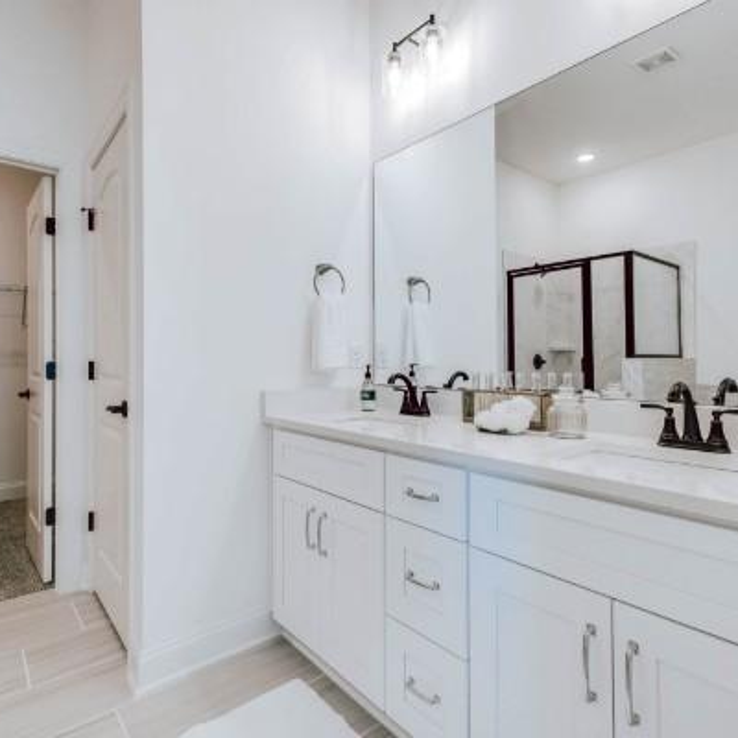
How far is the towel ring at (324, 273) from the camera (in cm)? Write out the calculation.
Endpoints: (312, 281), (346, 281)
Actual size ≈ 14.7 cm
Apparent size = 346 - 312 = 34 px
Focal length ≈ 500 px
Distance = focal length · actual size / apparent size = 500 · 14.7 / 34 = 216.2 cm
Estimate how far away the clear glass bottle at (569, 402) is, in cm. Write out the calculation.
Endpoints: (565, 374), (564, 438)
Actual size ≈ 20.0 cm
Apparent size = √((565 - 564)² + (438 - 374)²) = 64 px
Distance = focal length · actual size / apparent size = 500 · 20.0 / 64 = 156.2 cm
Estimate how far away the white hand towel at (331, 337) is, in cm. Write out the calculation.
Endpoints: (327, 294), (330, 371)
Actual size ≈ 32.1 cm
Apparent size = √((330 - 327)² + (371 - 294)²) = 77 px
Distance = focal length · actual size / apparent size = 500 · 32.1 / 77 = 208.4 cm
